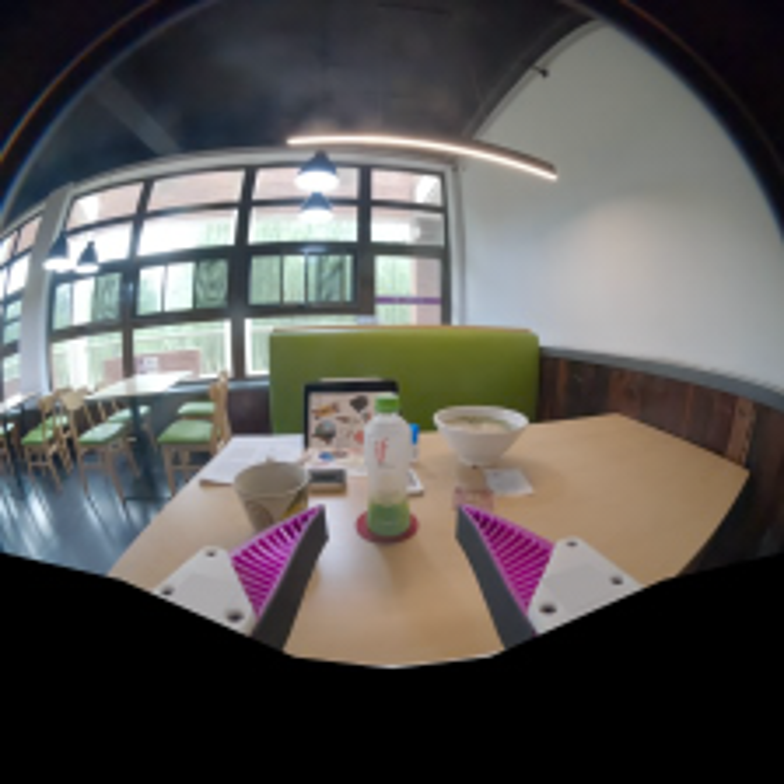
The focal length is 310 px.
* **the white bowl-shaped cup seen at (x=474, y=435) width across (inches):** 5.6
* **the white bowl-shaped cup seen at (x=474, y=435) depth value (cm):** 53.8
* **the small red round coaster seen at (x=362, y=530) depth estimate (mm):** 398
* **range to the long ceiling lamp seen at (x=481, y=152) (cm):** 95.5
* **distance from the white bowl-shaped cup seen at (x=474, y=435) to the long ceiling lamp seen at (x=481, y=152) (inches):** 46.9
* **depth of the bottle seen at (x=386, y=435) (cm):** 36.0
